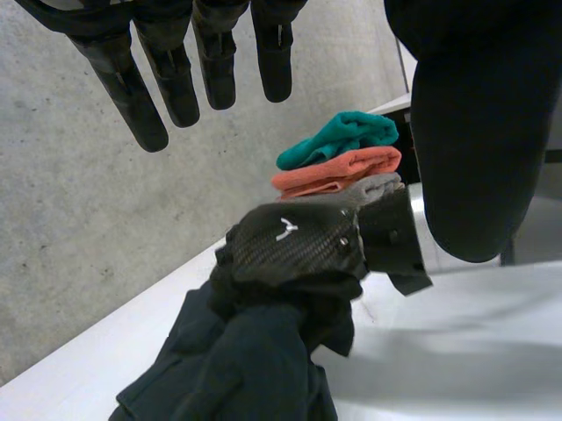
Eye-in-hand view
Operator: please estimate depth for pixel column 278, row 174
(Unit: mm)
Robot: 713mm from the camera.
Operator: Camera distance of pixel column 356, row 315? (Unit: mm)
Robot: The depth is 402mm.
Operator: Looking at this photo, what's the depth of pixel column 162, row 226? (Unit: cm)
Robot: I'd estimate 77.4cm.
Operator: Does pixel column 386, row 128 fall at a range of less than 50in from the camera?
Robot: yep
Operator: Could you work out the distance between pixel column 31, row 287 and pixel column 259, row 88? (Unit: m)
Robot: Somewhere around 0.833m.
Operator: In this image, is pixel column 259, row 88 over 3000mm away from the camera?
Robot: nope
